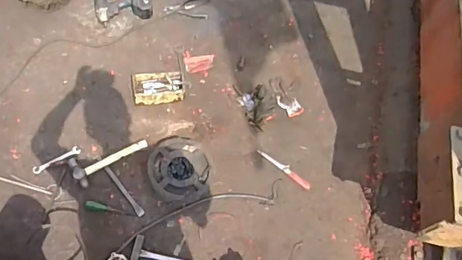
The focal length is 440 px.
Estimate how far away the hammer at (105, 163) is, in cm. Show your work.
Opposite edges: (72, 174), (148, 146)
Actual span parallel to the image plane ≈ 29.9 cm
Apparent span = √((148 - 72)² + (174 - 146)²) = 81 px
Distance = focal length · actual span / apparent span = 440 · 29.9 / 81 = 162.4 cm
